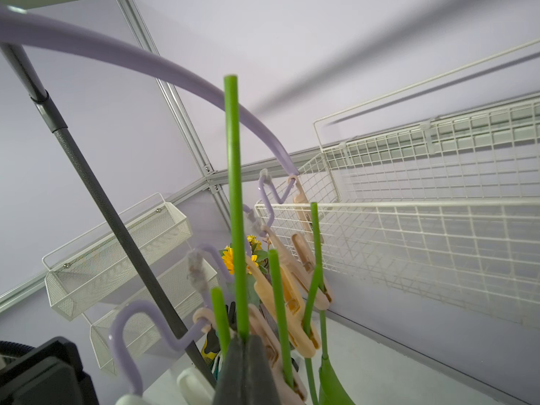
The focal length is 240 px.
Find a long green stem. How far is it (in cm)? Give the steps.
Position in the image: (238, 275)
Edges: (230, 75), (242, 338)
Size in pixels = √((242 - 230)² + (338 - 75)²) = 263 px
Physical size ≈ 8.4 cm
Depth = focal length × physical size / size in pixels = 240 × 8.4 / 263 = 7.7 cm
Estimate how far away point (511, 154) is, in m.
0.234
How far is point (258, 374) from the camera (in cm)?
7.3
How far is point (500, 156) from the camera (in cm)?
24.1
